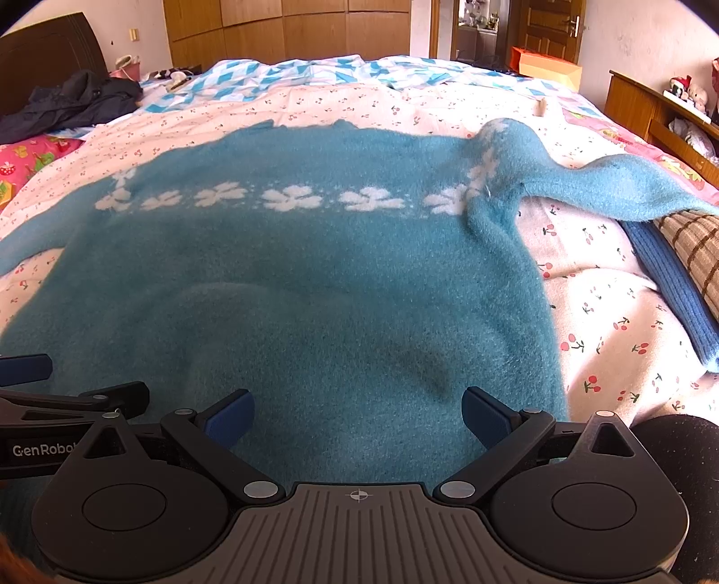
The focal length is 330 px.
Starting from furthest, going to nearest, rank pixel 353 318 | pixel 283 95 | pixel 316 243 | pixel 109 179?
pixel 283 95 → pixel 109 179 → pixel 316 243 → pixel 353 318

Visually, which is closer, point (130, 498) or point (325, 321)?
point (130, 498)

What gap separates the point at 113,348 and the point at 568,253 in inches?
13.18

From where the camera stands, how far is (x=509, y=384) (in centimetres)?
15.9

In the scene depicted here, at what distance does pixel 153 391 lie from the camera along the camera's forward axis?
0.157 m

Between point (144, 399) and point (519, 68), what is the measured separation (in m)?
1.328

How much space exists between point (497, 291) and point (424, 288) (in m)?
0.048

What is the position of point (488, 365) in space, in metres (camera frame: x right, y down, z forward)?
(0.068, 0.029, 0.168)

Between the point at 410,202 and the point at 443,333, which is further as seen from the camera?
the point at 410,202

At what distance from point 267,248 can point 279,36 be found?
2.263 metres

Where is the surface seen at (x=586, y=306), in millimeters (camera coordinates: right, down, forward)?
(153, -3, 190)

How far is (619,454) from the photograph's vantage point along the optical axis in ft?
0.206

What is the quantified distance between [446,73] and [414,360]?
0.716m

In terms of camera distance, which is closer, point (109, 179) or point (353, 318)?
point (353, 318)

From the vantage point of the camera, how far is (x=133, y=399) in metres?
0.125

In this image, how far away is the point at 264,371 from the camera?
16.2cm

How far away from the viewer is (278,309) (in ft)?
0.617

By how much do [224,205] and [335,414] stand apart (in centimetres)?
21.9

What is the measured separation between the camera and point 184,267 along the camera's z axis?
22.7 centimetres

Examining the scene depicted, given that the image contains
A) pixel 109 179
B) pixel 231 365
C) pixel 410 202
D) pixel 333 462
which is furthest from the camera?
pixel 109 179

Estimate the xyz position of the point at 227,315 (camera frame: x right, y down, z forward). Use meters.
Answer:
(-0.077, 0.002, 0.185)

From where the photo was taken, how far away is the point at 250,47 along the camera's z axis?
1635mm

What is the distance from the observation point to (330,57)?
1761mm
